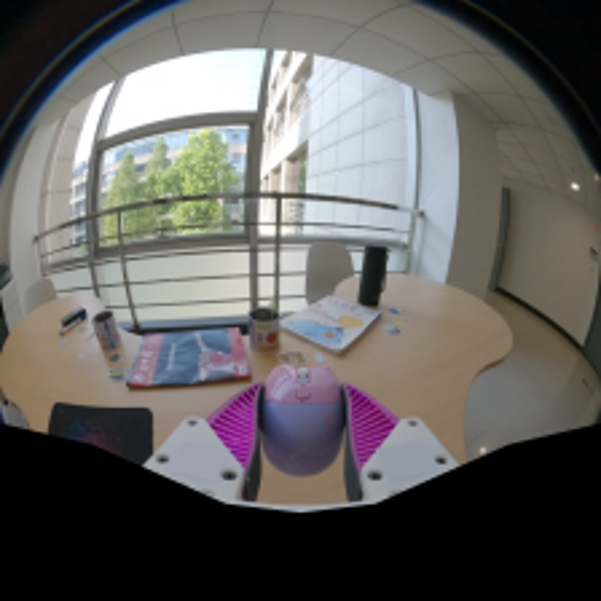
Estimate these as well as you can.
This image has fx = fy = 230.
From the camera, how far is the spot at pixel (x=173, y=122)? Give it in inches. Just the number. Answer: 48.1
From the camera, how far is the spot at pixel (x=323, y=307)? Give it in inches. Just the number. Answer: 29.8
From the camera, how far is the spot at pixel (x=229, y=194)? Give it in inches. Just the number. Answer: 62.0
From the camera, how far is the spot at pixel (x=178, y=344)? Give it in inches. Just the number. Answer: 20.4
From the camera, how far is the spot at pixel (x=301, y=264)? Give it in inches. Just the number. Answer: 77.4
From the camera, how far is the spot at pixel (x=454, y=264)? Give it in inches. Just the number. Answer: 70.0
